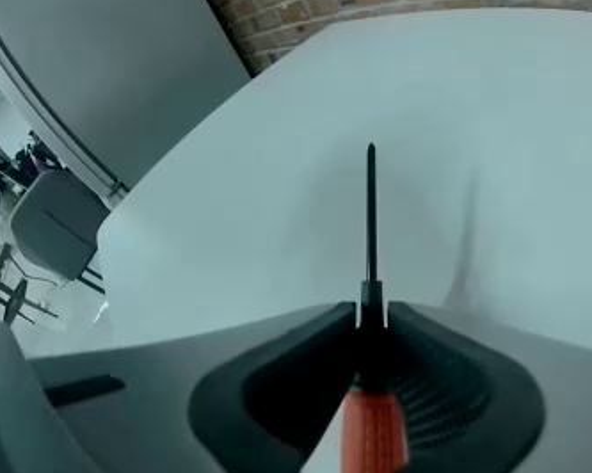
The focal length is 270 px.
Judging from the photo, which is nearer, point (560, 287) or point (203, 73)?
point (560, 287)

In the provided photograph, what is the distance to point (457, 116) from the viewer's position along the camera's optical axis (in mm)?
177

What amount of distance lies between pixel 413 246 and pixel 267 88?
36.5cm

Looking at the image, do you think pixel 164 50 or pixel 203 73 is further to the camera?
pixel 203 73

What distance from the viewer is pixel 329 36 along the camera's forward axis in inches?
16.82

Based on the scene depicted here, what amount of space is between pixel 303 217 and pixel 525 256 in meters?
0.15

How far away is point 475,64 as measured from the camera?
7.71 inches

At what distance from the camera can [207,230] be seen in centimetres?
26.0

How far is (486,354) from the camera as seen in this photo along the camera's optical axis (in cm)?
6.1

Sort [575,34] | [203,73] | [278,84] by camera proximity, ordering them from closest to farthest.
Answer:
[575,34] < [278,84] < [203,73]

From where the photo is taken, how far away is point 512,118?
0.481 ft

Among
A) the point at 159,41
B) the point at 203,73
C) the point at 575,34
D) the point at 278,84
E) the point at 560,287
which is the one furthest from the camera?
the point at 203,73

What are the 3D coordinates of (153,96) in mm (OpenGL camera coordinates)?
(-398, 343, -644)

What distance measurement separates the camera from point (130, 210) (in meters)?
0.38

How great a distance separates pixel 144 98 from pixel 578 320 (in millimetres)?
859

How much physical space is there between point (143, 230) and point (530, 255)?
377 mm

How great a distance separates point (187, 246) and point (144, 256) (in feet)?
0.23

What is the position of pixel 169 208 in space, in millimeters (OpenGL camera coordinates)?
(-150, 28, -320)

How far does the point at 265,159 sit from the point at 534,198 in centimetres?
24.2

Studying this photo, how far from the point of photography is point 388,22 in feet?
1.16

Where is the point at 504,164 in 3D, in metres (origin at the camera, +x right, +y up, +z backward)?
(0.136, 0.042, -0.137)

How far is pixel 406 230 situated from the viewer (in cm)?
15.6

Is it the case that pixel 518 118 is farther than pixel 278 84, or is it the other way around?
pixel 278 84
